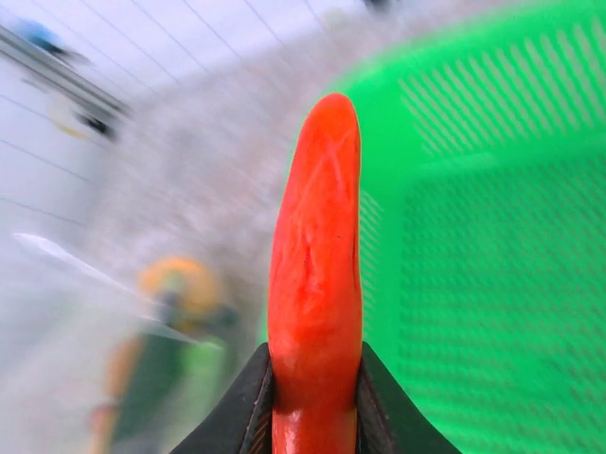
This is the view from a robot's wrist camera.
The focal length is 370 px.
How far apart, point to point, are the point at <423, 304> and the point at <281, 383> (millimetres)? -> 212mm
Which sits in front relative to the camera, the point at <468, 352> or the point at <340, 303>? -> the point at <340, 303>
Which lies at the greater depth: the point at <281, 383> or the point at <41, 156>? -> the point at <41, 156>
